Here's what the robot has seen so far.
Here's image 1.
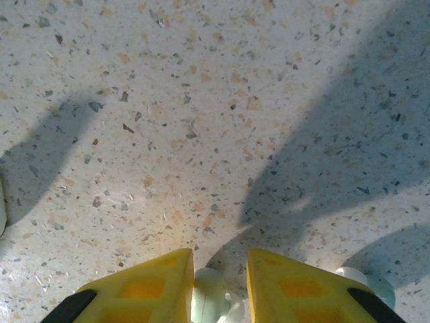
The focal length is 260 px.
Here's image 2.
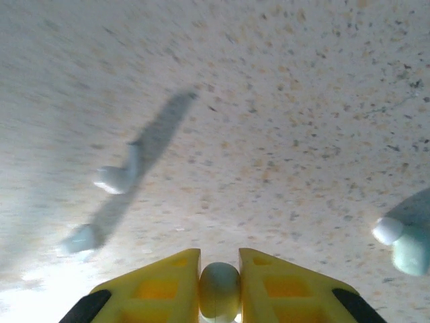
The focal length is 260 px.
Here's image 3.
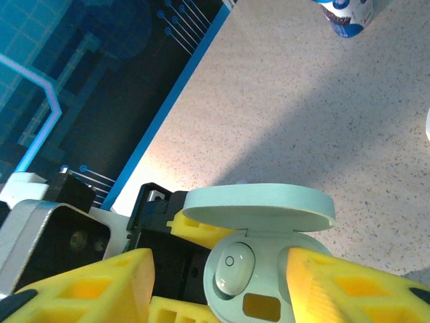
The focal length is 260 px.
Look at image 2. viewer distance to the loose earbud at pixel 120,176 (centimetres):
14.6
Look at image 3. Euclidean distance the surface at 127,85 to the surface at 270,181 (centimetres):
48.2
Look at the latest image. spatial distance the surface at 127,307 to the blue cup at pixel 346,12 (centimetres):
46.8
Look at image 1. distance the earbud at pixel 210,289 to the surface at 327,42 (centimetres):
8.9
